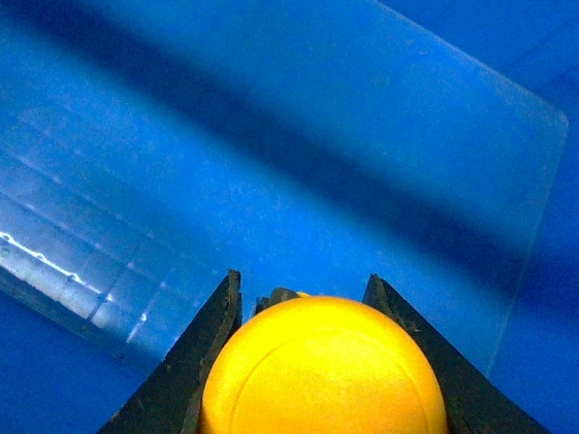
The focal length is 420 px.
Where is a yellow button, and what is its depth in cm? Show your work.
Position in the image: (318, 364)
Edge pixels: (214, 365), (428, 365)
Apparent size = 428 - 214 = 214 px
Actual size ≈ 3.5 cm
Depth = focal length · actual size / apparent size = 420 · 3.5 / 214 = 6.9 cm
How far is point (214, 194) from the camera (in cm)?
26.2
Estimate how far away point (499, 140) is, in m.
0.300
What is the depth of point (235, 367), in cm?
6.4
